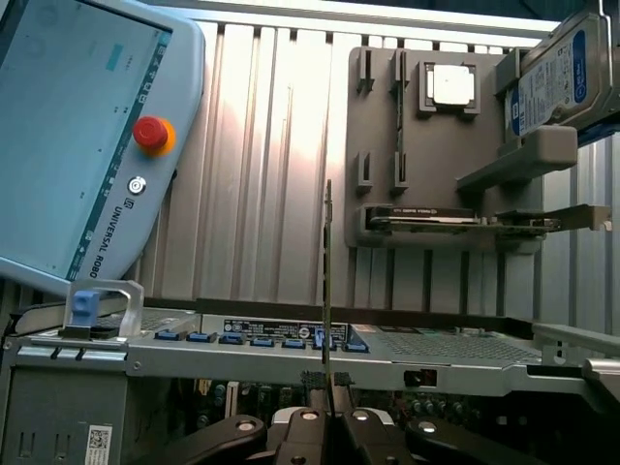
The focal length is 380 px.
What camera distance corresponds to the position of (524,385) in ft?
0.794

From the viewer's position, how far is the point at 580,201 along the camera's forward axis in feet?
1.364

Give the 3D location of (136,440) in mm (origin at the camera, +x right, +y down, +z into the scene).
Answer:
(-112, 131, 244)

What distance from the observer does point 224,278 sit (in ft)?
1.282

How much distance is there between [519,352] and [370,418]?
22.9 cm

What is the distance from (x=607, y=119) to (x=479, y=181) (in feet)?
0.363

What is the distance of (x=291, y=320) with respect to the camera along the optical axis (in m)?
0.377

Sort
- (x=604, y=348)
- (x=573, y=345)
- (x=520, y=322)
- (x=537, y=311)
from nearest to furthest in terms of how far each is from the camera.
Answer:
(x=604, y=348)
(x=573, y=345)
(x=520, y=322)
(x=537, y=311)

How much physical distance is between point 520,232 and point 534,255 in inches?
3.14

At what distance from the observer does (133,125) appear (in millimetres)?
367

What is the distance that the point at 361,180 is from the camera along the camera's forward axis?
0.378 metres

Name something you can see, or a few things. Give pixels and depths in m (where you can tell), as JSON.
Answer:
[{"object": "teach pendant", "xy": [78, 135], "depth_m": 0.369}, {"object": "ram", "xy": [326, 272]}]

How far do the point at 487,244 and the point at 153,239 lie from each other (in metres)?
0.350

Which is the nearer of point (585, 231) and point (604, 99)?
point (604, 99)

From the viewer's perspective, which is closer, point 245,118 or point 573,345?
point 573,345

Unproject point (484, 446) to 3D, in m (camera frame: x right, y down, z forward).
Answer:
(0.042, 0.049, 0.089)

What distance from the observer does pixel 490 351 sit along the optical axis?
0.281m

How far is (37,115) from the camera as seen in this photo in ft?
1.217
